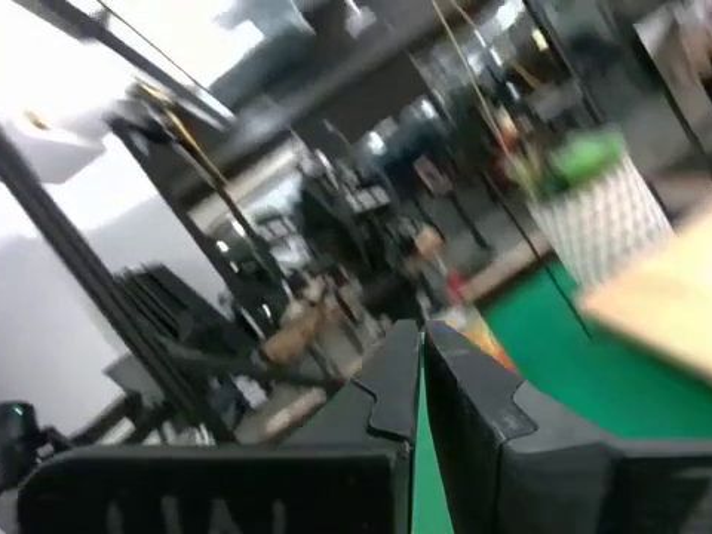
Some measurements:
The distance from the camera to the spot at pixel (57, 74) is three hundred four centimetres.
The spot at pixel (58, 153) is at a depth of three hundred forty-four centimetres.
Relative to the camera, the spot at pixel (221, 453) sits at a depth of four centimetres.
